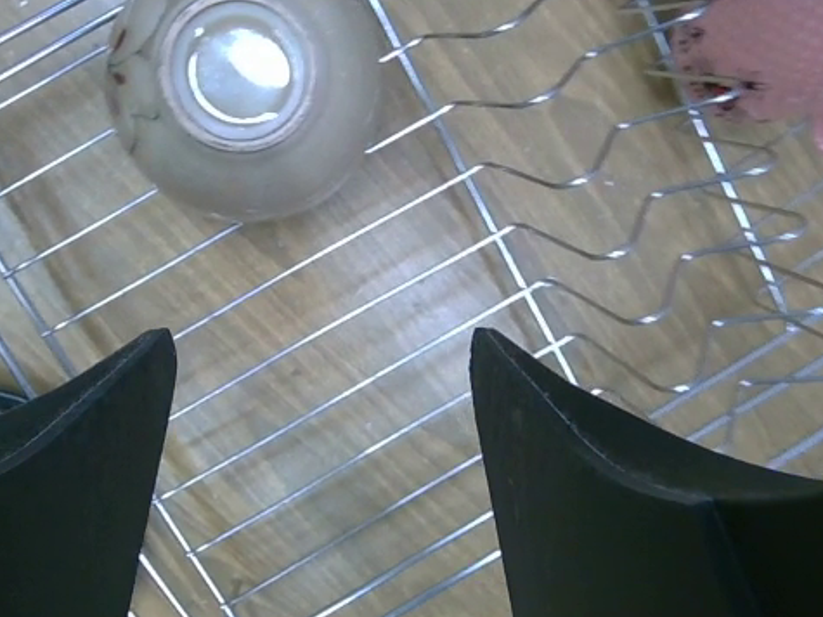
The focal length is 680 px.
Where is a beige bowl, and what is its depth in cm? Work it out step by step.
Position in the image: (245, 78)
Edges: (108, 82), (378, 82)
Size in pixels = 378 - 108 = 270 px
Physical size ≈ 9.5 cm
Distance from the camera = focal length × physical size / size in pixels = 680 × 9.5 / 270 = 23.9 cm
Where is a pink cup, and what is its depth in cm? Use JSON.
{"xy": [799, 25], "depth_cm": 24.5}
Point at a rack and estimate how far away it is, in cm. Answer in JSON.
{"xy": [541, 189], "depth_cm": 33.4}
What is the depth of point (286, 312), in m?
0.327
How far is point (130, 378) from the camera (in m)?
0.119
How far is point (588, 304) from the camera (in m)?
0.344
